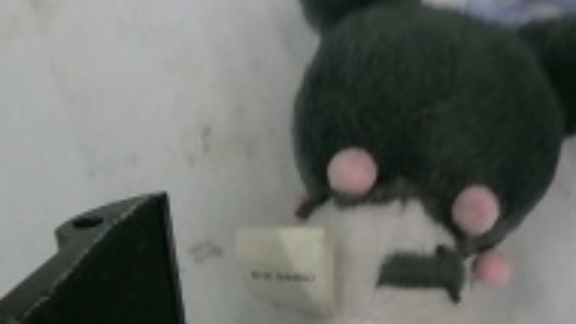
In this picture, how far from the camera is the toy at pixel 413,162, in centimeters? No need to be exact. 14 cm
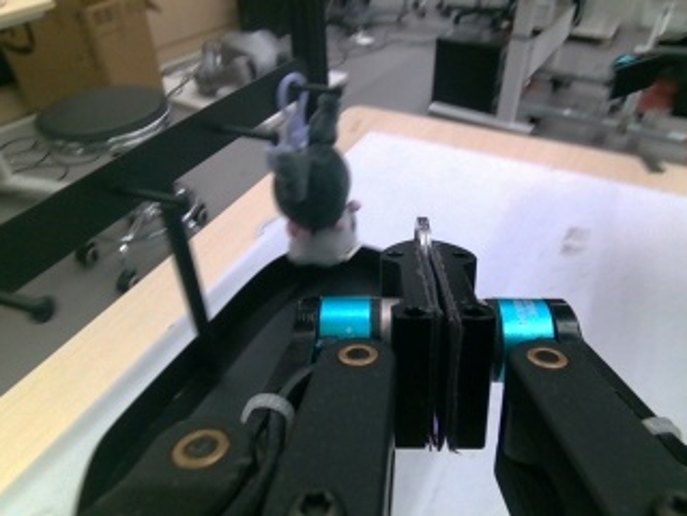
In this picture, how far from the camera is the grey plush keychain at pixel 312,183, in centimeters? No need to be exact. 33 cm
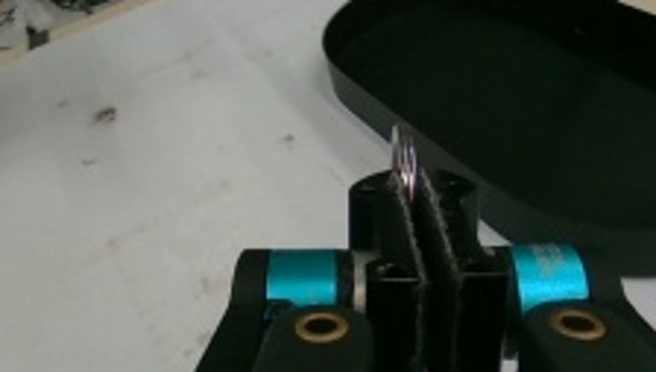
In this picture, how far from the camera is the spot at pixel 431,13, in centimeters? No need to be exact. 47 cm
